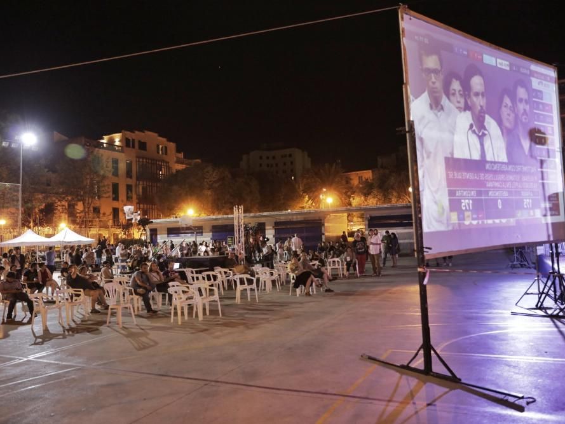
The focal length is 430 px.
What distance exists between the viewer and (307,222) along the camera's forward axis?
1137 inches

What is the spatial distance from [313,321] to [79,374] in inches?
157

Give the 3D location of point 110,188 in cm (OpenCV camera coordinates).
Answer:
(-1957, -268, 4897)

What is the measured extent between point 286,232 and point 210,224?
6.10 m

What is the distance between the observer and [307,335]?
22.2 ft

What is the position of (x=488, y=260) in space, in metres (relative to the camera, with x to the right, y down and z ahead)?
(9.33, 2.19, 19.28)

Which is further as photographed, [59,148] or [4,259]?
[59,148]

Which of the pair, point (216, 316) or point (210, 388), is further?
point (216, 316)

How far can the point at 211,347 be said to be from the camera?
6338mm

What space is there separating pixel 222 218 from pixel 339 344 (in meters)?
25.2

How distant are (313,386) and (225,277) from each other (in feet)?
27.7

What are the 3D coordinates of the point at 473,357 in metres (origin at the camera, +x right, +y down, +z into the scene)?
(2.35, 1.79, 5.24)

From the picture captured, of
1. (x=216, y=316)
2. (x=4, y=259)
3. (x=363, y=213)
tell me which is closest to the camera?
(x=216, y=316)

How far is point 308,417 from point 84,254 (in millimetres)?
20530

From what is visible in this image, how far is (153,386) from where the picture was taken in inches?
188

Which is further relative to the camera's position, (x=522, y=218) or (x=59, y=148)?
(x=59, y=148)

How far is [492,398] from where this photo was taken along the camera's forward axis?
3.94 meters

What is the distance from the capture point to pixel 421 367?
4961 millimetres

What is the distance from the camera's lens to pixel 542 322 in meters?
6.86

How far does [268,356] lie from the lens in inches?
222

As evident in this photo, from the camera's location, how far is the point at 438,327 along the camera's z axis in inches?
273

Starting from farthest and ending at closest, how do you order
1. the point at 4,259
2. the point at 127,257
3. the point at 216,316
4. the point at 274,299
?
the point at 127,257 > the point at 4,259 > the point at 274,299 > the point at 216,316

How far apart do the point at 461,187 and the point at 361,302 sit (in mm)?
4865
